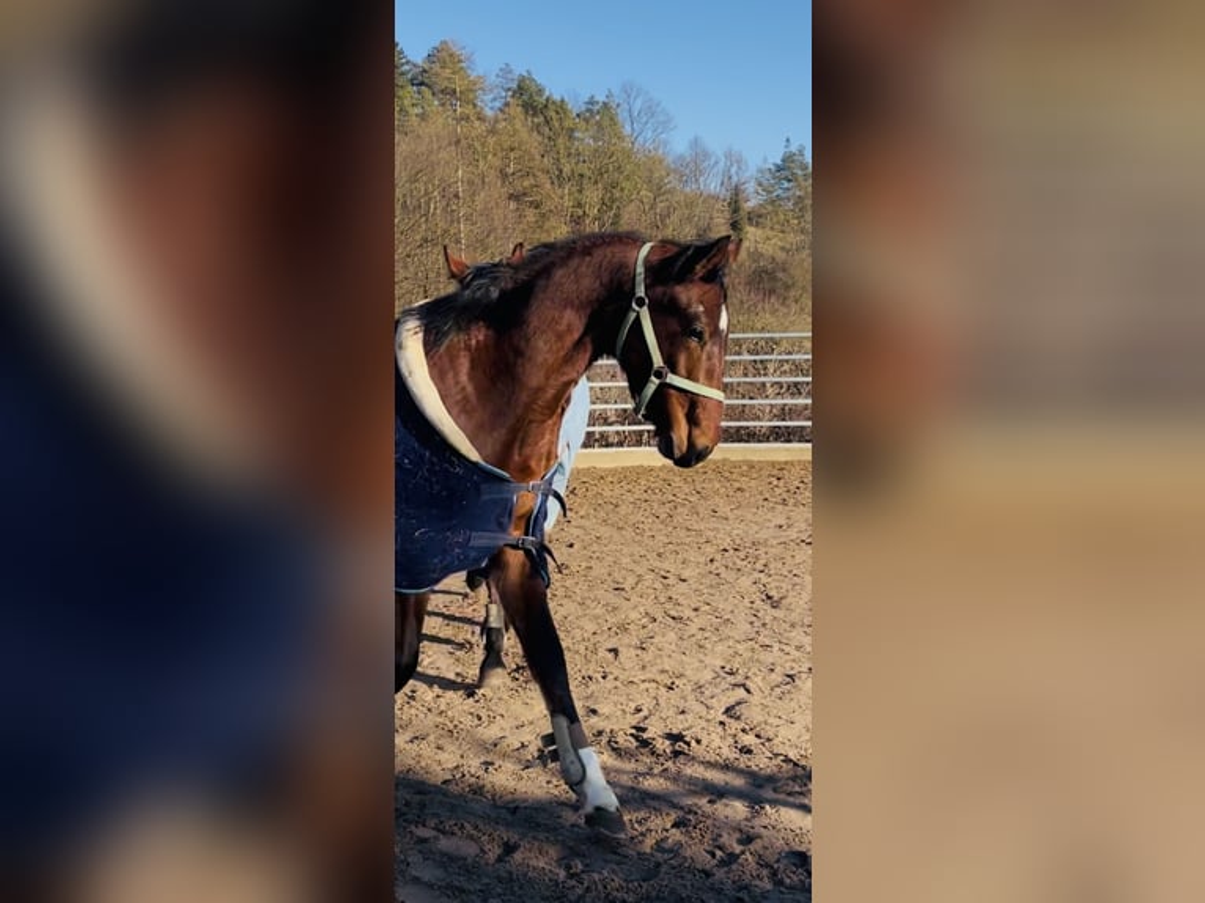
depth from camera for the horse at (513, 431)
Roughly is fine.
13 feet
